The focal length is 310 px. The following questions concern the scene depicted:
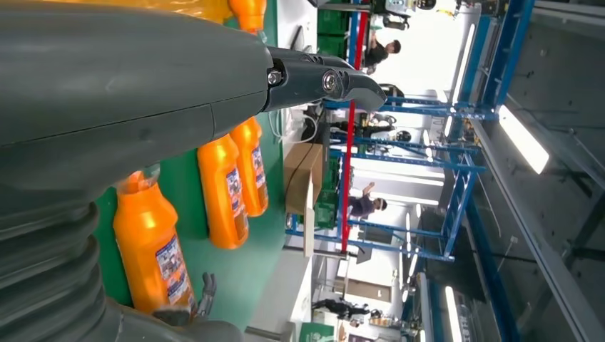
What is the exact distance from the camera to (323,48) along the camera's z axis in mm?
2260
